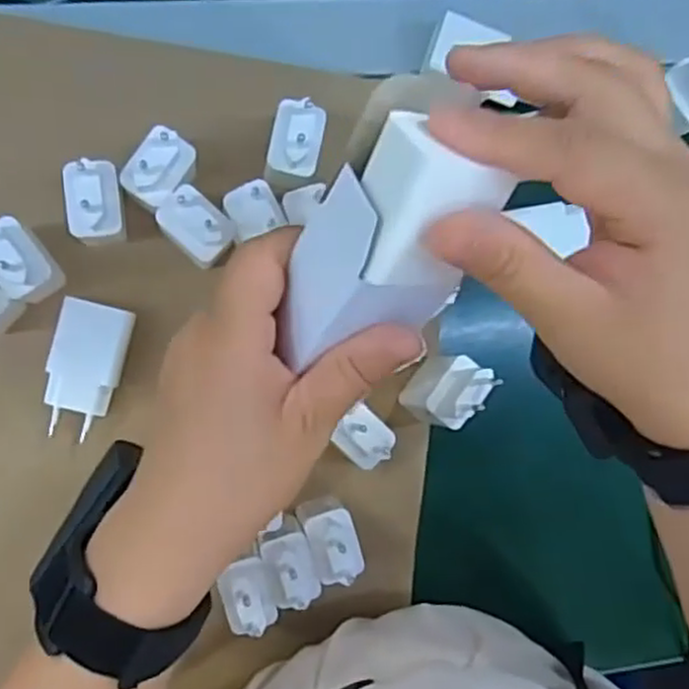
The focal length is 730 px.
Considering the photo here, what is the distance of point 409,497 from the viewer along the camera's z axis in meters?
0.466

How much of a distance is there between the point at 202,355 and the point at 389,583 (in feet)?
0.911

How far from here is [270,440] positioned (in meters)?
0.239

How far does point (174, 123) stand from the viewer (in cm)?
48.3

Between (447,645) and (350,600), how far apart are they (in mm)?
106

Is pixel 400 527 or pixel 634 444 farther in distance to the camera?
pixel 400 527

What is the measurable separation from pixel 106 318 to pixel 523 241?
0.272 metres

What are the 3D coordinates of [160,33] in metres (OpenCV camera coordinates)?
(-0.116, -0.195, 0.459)

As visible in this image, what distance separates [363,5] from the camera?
1.532 ft

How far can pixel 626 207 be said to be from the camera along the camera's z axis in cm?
20.1

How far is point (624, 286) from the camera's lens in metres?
0.209

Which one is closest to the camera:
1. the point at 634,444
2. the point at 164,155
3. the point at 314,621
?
the point at 634,444

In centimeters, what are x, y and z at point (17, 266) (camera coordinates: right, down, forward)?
(-16.4, -3.9, 35.9)

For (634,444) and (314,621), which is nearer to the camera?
(634,444)

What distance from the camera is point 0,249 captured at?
0.358 metres

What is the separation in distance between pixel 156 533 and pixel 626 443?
0.532 ft

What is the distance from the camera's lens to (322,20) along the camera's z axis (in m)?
0.470

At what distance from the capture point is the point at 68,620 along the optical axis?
24.7 cm

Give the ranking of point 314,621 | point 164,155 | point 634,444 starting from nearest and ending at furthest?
point 634,444, point 164,155, point 314,621

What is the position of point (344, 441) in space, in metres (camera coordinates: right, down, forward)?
(-0.001, 0.054, 0.400)

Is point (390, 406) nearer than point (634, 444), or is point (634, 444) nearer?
point (634, 444)

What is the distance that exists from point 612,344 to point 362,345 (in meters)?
0.078

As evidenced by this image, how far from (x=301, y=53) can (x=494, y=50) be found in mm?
287
